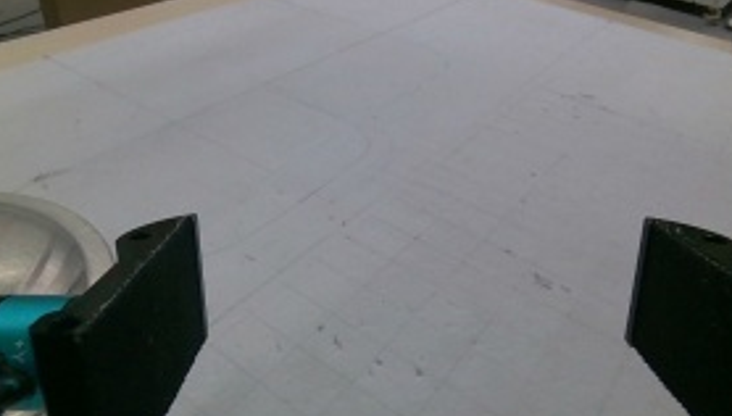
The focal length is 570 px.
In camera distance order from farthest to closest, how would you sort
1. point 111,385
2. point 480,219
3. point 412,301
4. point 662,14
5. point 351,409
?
point 662,14, point 480,219, point 412,301, point 351,409, point 111,385

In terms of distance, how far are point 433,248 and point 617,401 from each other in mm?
94

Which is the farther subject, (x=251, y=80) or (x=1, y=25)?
(x=1, y=25)

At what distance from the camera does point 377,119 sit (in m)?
0.343

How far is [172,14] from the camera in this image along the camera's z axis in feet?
1.507

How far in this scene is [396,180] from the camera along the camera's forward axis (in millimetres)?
293

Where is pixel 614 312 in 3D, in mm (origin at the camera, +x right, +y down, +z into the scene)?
(100, 42, 230)

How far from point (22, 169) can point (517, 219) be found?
0.790 ft

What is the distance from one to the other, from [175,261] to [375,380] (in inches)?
4.63

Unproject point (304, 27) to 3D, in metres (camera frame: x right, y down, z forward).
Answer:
(-0.049, -0.143, 0.455)

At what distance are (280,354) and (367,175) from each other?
0.122 metres

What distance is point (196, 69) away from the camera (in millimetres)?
379

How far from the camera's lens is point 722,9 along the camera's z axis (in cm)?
275.3

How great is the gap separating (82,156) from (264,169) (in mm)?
93

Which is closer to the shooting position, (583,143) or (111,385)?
(111,385)

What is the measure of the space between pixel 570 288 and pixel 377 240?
8.4 centimetres

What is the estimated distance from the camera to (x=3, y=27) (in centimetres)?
206.2

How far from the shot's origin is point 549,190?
29.7cm

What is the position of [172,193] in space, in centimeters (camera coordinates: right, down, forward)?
(-9.2, -0.7, 27.0)

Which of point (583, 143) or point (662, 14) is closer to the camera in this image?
point (583, 143)

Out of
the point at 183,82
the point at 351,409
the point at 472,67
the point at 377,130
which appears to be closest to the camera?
the point at 351,409

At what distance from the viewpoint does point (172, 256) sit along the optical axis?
0.092 m

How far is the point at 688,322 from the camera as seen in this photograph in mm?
87
